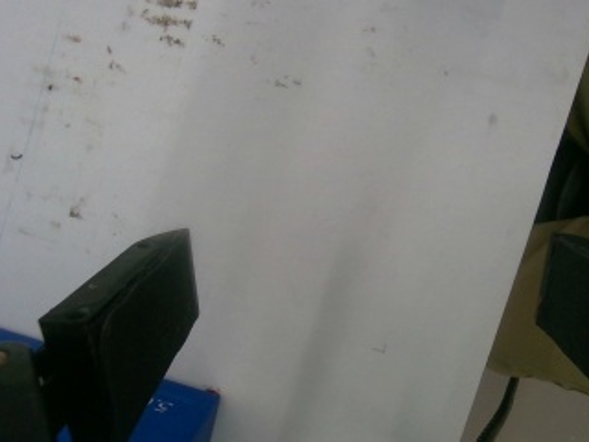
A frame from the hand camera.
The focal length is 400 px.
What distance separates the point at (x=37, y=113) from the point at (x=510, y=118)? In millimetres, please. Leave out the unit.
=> 280
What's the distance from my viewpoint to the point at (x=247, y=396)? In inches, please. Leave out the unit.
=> 9.5
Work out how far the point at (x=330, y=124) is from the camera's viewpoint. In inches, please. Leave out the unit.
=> 9.1
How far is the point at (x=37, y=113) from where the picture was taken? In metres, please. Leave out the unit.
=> 0.251
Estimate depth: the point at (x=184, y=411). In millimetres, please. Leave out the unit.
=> 220
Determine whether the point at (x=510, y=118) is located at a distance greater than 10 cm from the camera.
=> Yes
